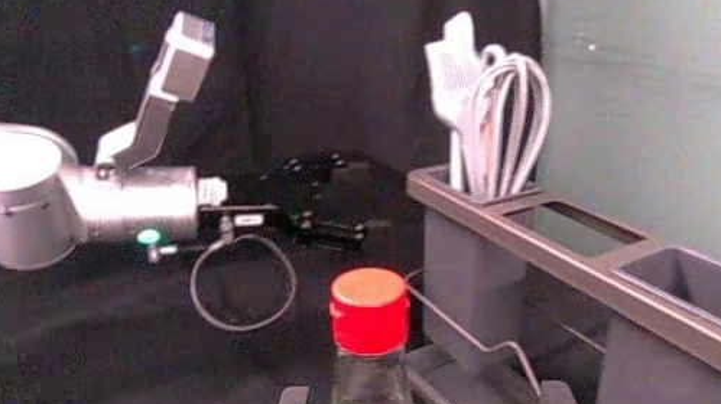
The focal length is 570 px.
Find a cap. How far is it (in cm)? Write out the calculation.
Position in the image: (369, 308)
Edges: (369, 267), (369, 354)
Apparent size = 354 - 267 = 87 px
Real size ≈ 3.4 cm
Distance = focal length · real size / apparent size = 570 · 3.4 / 87 = 22.3 cm
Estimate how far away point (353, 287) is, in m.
0.217
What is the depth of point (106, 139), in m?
0.403
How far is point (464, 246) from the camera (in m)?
0.349
